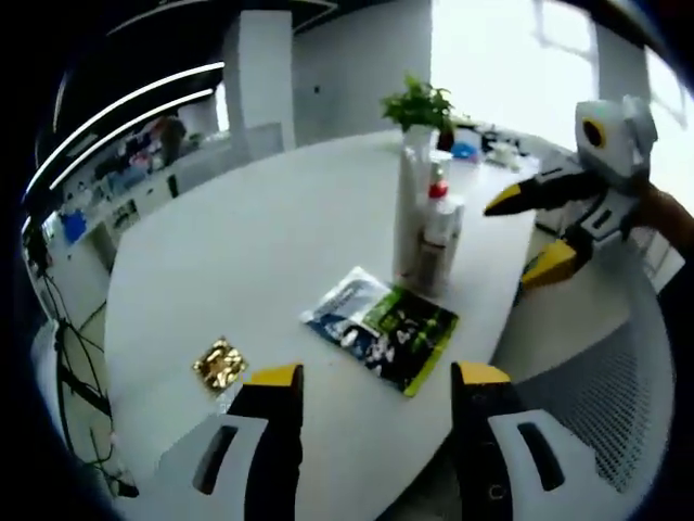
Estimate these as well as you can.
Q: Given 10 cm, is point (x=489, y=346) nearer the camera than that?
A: no
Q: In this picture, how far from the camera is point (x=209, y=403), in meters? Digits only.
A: 0.174
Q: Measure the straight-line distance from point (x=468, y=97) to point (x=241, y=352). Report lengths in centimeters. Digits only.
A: 242.7
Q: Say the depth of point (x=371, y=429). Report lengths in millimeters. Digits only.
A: 171
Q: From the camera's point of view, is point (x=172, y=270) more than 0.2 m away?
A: yes
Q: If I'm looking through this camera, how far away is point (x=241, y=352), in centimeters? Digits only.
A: 22.9
